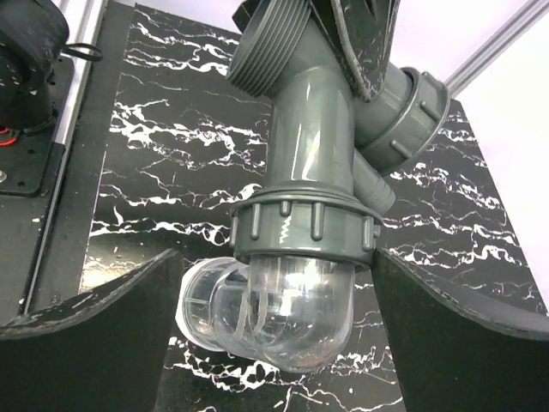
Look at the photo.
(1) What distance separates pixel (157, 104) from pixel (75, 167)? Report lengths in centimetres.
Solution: Around 13.6 cm.
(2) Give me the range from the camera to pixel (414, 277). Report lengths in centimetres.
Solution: It's about 10.2 cm away.
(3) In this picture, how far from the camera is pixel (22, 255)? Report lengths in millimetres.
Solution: I'd say 316 mm.
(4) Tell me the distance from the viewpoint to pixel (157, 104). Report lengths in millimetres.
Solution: 454 mm.
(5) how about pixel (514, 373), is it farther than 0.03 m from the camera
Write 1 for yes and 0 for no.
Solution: 1
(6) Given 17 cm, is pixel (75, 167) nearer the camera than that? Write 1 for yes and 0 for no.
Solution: 0
